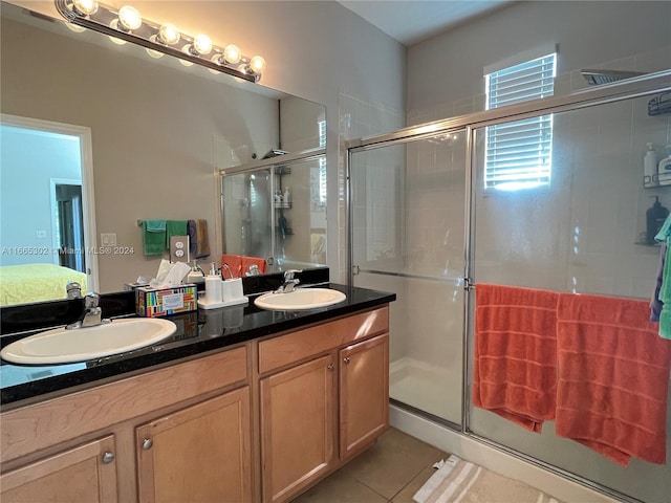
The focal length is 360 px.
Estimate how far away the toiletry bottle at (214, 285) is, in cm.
159.4
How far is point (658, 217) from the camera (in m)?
1.882
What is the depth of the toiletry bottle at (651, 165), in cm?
188.2
